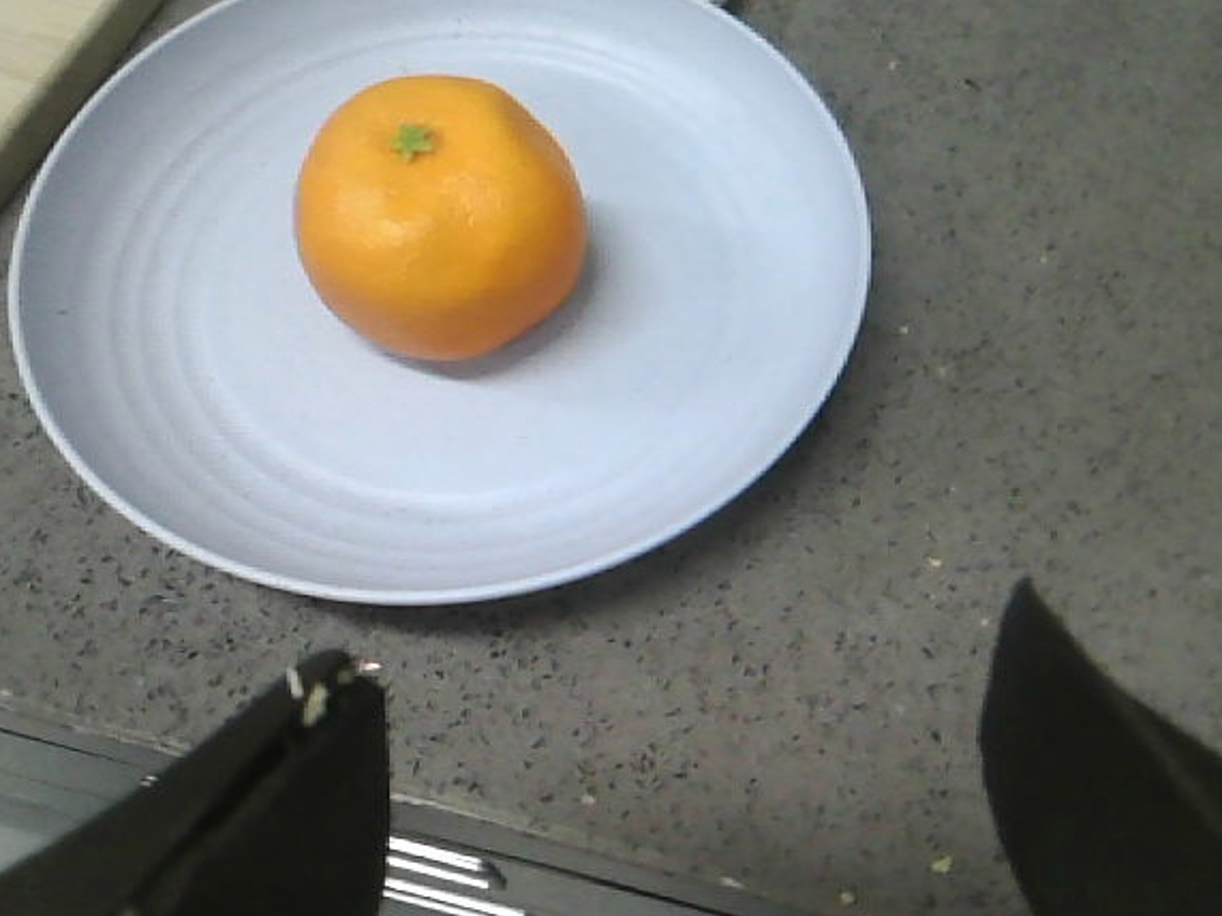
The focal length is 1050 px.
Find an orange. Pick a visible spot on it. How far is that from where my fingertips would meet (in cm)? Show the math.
Where the fingertips would meet: pixel (683, 717), depth: about 11.7 cm
Orange: pixel (437, 212), depth: about 25.2 cm
Ahead = object depth - fingertip depth = 25.2 - 11.7 = 13.5 cm
Right of the fingertips: about -5.5 cm
Down from the fingertips: about -8.3 cm
Total distance = sqrt(ahead^2 + right^2 + down^2) = sqrt(13.5^2 + (-5.5)^2 + (-8.3)^2) = 16.8 cm
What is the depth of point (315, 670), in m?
0.106
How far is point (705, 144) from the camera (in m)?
0.333
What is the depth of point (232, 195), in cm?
32.4
